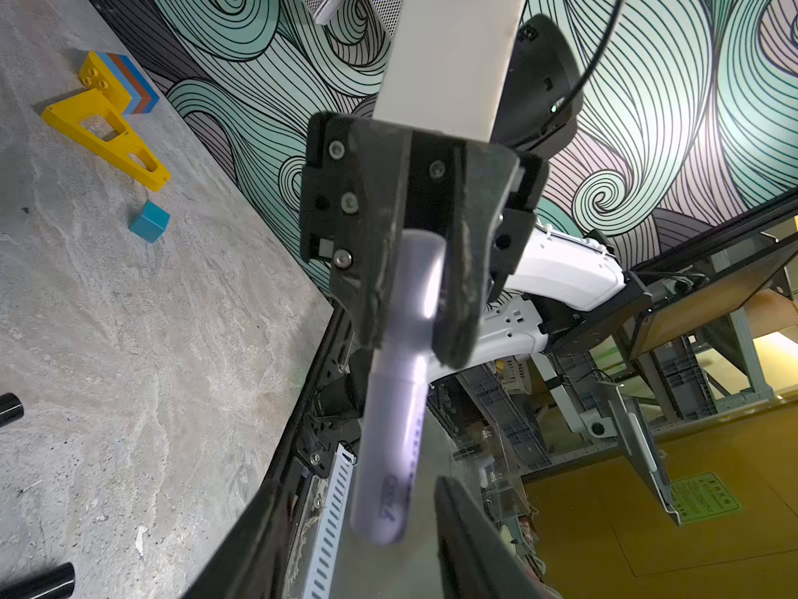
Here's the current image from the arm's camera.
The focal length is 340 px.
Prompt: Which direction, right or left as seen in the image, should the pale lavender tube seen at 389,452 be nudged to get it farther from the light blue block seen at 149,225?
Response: right

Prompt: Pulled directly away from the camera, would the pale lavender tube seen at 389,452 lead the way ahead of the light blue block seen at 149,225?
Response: no

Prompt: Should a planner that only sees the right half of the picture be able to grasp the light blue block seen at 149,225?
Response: no

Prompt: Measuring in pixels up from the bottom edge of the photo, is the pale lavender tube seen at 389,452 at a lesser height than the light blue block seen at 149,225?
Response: yes

